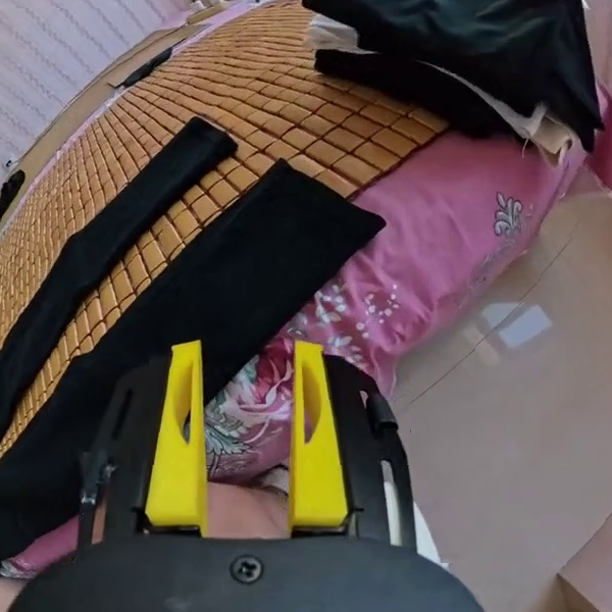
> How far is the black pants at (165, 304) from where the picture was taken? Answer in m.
approx. 0.235 meters
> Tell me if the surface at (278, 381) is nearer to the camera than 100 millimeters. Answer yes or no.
no
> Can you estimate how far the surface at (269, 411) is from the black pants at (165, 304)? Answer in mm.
approx. 132 millimeters
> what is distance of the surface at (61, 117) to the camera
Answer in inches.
approx. 39.0 inches
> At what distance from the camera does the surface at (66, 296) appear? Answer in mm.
approx. 299 millimeters
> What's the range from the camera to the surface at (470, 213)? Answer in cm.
approx. 22.9 centimeters
